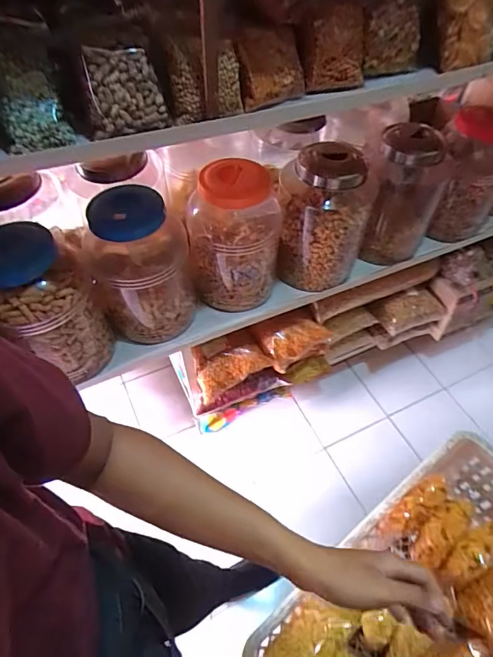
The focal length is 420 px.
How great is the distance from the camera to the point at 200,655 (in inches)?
48.26

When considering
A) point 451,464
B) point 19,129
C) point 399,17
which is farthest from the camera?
point 451,464

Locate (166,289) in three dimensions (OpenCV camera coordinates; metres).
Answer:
(-0.215, -0.106, 1.150)

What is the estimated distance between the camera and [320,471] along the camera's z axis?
1.585 meters

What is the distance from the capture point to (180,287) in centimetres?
115.0

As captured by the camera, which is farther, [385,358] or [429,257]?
[385,358]

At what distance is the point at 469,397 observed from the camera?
5.724 feet

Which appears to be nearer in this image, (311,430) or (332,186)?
(332,186)

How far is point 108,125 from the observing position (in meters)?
0.641

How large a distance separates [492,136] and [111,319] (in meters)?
1.200

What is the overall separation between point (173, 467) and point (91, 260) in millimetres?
862

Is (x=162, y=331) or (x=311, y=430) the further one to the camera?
(x=311, y=430)

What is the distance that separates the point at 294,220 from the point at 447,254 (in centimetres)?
60.0

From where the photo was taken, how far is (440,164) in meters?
1.124

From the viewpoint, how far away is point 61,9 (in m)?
0.619

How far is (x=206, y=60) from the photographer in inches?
25.53

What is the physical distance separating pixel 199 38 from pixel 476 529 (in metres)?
1.041

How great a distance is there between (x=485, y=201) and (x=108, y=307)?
117.8cm

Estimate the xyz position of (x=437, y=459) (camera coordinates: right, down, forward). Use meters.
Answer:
(0.376, 0.259, 0.838)

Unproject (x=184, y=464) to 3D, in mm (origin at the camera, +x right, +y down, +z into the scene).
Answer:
(-67, 147, 459)

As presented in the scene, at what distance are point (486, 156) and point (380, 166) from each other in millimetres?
318

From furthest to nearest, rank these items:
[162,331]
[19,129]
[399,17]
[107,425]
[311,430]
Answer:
1. [311,430]
2. [162,331]
3. [399,17]
4. [19,129]
5. [107,425]

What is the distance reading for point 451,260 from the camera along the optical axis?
1.488 m
